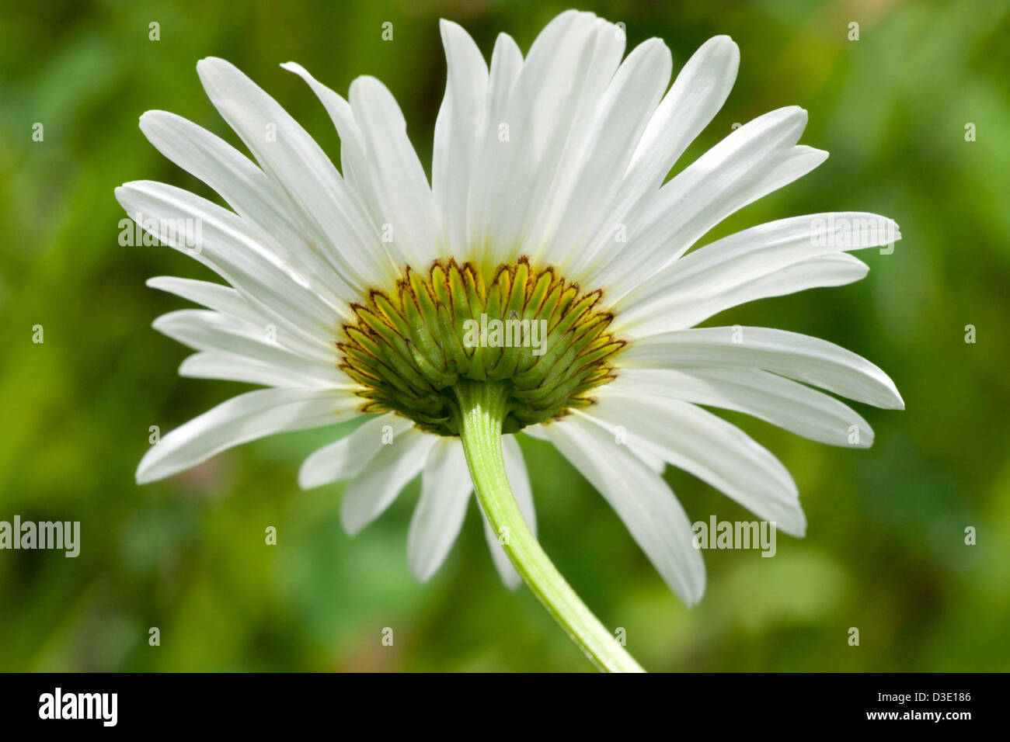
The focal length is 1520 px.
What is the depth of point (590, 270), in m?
0.099
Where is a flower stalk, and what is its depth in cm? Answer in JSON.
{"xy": [515, 527], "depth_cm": 8.4}
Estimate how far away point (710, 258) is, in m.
0.097
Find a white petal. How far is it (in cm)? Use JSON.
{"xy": [767, 358], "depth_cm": 9.8}
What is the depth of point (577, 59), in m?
0.089
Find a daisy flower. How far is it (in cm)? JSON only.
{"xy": [510, 296], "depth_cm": 10.0}
